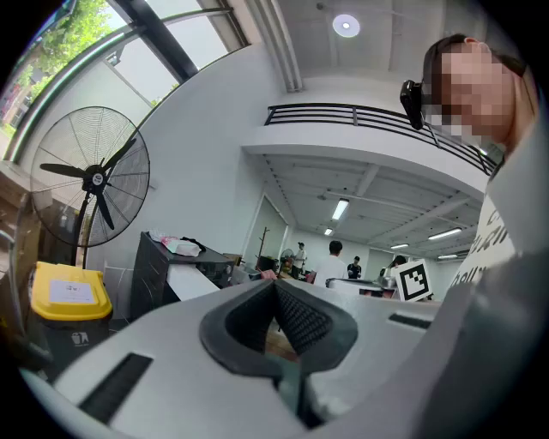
(1) Compute the depth difference, the spot at pixel (302, 227) minus the spot at pixel (250, 186).
Solution: 299 cm.
(2) Compute the depth difference, the spot at pixel (381, 216) minus the spot at pixel (196, 132).
Solution: 180 cm.
(3) Compute the depth difference, the spot at pixel (306, 243) minus the spot at pixel (284, 204).
Solution: 100 cm.
(4) Work out how far the spot at pixel (295, 100) is from the camera's viewpoint.
Solution: 215 cm.
(5) How long would a straight line from the spot at pixel (250, 186) to the spot at pixel (196, 132) be?
Solution: 135 cm.
(6) How far off is the spot at pixel (295, 100) from the spot at pixel (381, 216)?
Solution: 355 cm.
